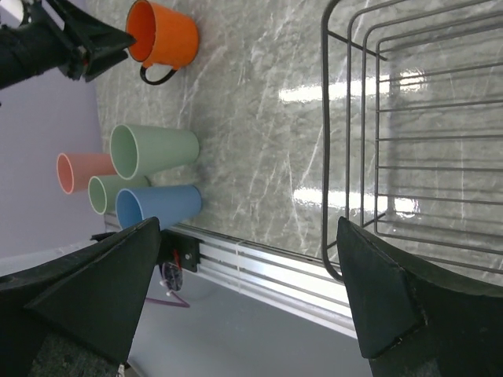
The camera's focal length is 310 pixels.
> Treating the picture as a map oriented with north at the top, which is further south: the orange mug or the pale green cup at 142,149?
the pale green cup
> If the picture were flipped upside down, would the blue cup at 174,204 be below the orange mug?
no
